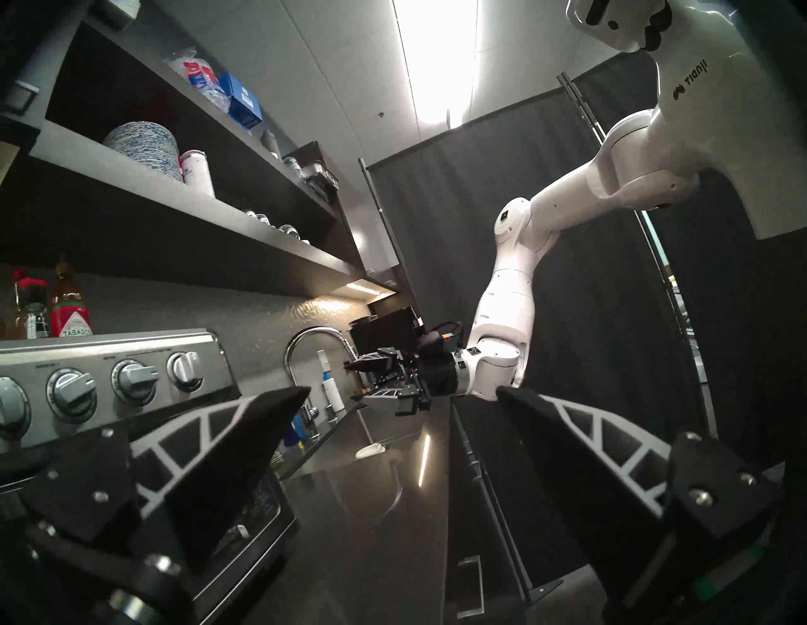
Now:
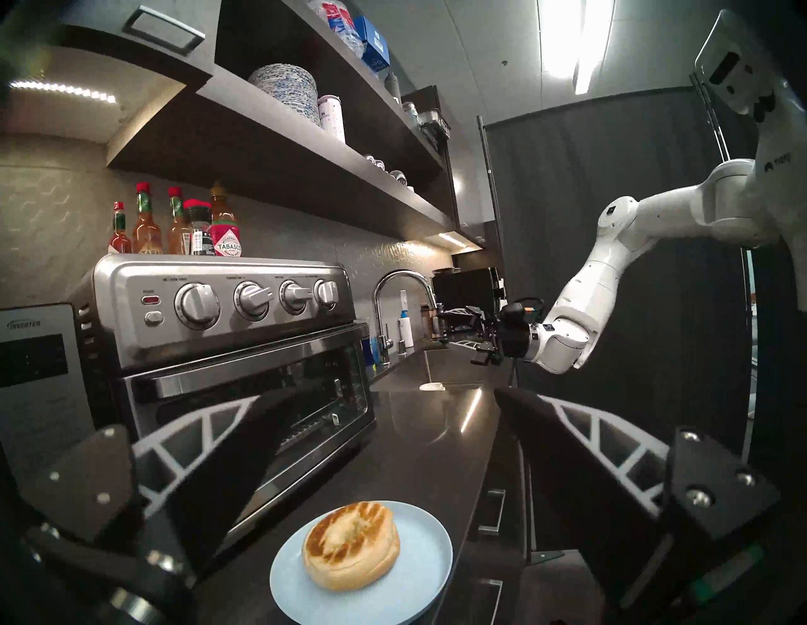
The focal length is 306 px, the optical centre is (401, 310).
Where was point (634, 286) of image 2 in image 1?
[544, 295]
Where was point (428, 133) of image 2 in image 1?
[315, 186]
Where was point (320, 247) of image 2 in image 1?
[210, 320]
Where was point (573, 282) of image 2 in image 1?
[486, 296]
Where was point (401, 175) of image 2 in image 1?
[292, 230]
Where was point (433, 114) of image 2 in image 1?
[316, 166]
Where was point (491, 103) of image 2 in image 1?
[375, 155]
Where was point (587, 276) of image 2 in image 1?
[499, 287]
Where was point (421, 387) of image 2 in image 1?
[358, 454]
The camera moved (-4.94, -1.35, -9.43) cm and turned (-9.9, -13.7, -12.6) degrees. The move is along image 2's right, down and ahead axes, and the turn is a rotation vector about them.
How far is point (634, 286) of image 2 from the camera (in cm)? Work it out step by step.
Same point in image 1: (544, 295)
Lens distortion: too large to triangulate
Estimated depth ≈ 92.7 cm
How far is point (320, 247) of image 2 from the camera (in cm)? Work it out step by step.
Same point in image 1: (210, 320)
Lens distortion: too large to triangulate
Estimated depth ≈ 111.1 cm
